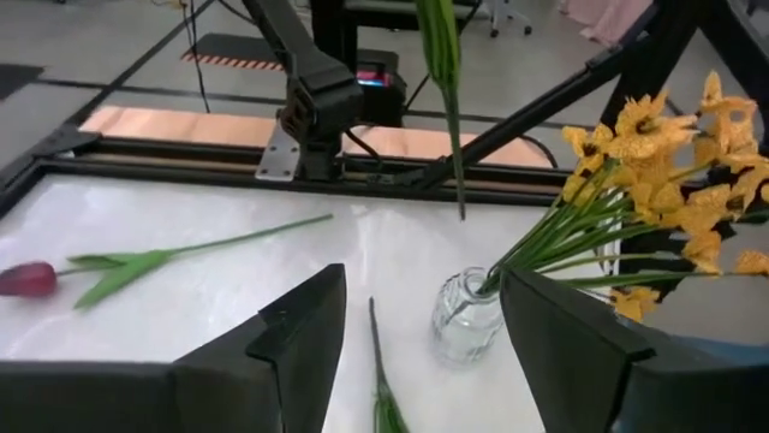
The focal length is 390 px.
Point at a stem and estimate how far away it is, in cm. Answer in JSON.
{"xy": [273, 230], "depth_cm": 47.8}
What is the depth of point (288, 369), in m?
0.06
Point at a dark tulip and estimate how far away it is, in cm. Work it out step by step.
Pixel: (28, 280)
Endpoints: (28, 264), (28, 296)
Size in pixels = 296 - 264 = 32 px
Actual size ≈ 3.2 cm
Distance from the camera = focal length × actual size / size in pixels = 390 × 3.2 / 32 = 39.0 cm
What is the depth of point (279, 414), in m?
0.06
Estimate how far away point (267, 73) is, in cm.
265.8
